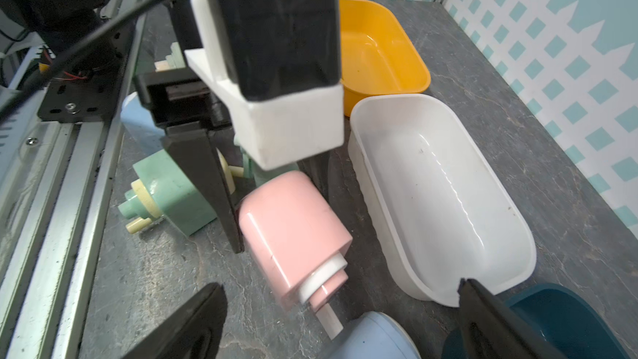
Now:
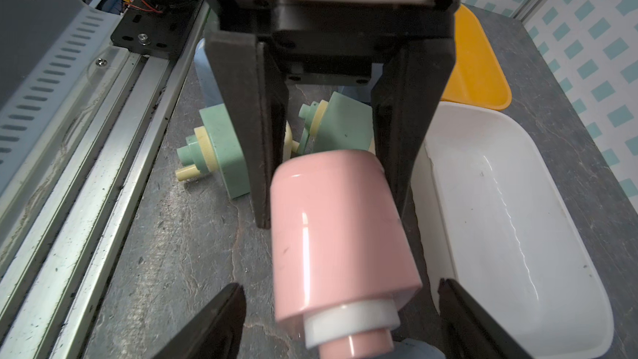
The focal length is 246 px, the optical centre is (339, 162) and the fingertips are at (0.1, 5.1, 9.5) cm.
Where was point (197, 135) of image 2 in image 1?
[135, 189]
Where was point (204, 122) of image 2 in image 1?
[139, 175]
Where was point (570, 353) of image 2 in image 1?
[508, 281]
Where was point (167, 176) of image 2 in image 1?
[121, 232]
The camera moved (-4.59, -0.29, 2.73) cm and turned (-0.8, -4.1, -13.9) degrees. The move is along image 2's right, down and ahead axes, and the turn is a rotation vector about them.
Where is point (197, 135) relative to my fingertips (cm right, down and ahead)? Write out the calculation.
Same point in image 1: (135, 189)
Lens distortion: small
Corrected for the turn = (135, 189) rotated by (0.8, 4.1, 13.9) degrees = (163, 139)
Parallax in x = 163 - 197 = -34 px
Pixels from centre = 163 - 339 = -176 px
Depth = (focal length * move right - pixels from centre * move ahead) / parallax = (246 * (-4.59) - (-176) * 2.73) / (-34) = (-1129.14 - (-480.48)) / (-34) = -648.66 / (-34) = 19.1 cm
Right of the camera ≈ -11.0 cm
Down from the camera ≈ -1.9 cm
Offset = (right, down, depth) - fingertips = (-11.0, -1.9, 19.1) - (0.1, 5.1, 9.5) = (-11.1, -7.0, 9.6) cm
Would closing now pinch that exact spot? no
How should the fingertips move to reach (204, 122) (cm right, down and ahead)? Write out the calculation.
Same point in image 1: (139, 175)
Lens distortion: small
Corrected for the turn = (139, 175) rotated by (0.8, 4.1, 13.9) degrees = (169, 127)
Parallax in x = 169 - 204 = -35 px
Pixels from centre = 169 - 339 = -170 px
Depth = (focal length * move right - pixels from centre * move ahead) / parallax = (246 * (-4.59) - (-170) * 2.73) / (-35) = (-1129.14 - (-464.1)) / (-35) = -665.04 / (-35) = 19.0 cm
Right of the camera ≈ -10.5 cm
Down from the camera ≈ -2.9 cm
Offset = (right, down, depth) - fingertips = (-10.5, -2.9, 19.0) - (0.1, 5.1, 9.5) = (-10.6, -8.0, 9.5) cm
Would closing now pinch that exact spot? no
